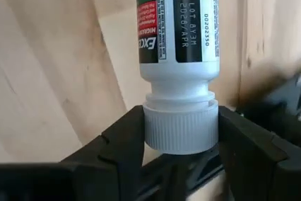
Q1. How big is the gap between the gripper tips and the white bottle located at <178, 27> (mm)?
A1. 44 millimetres.

